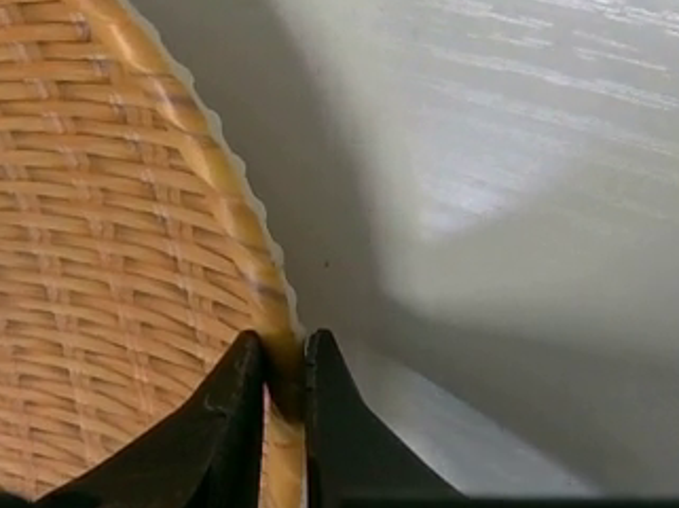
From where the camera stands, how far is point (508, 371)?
0.443 ft

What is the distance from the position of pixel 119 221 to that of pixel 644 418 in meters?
0.109

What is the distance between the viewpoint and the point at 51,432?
218mm

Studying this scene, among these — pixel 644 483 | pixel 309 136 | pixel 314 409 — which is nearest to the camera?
pixel 314 409

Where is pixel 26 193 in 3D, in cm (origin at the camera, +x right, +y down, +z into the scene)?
(-7.2, -1.4, 19.0)

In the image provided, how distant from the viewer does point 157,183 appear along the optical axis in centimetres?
16.1

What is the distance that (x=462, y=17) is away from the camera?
11.9 cm

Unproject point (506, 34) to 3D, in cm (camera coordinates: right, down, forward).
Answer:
(2.3, -3.0, 11.6)

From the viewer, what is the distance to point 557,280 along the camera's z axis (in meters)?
0.123

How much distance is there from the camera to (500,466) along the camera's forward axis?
0.143m

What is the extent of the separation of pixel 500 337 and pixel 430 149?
3.2 cm

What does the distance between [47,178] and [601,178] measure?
12.3cm

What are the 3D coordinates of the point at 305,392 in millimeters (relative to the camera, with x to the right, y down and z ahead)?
(-4, 18, 109)

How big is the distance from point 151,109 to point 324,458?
8.6cm

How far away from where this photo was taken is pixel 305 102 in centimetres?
14.4

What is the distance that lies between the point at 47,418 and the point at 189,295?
7.7 cm

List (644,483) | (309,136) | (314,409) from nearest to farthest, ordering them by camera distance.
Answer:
(314,409) < (644,483) < (309,136)

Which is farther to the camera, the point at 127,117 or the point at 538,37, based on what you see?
the point at 127,117

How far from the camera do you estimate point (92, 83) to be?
0.162 metres

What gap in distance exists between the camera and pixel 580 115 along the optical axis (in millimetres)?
112

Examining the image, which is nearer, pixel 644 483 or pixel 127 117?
pixel 644 483

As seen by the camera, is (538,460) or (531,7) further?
(538,460)
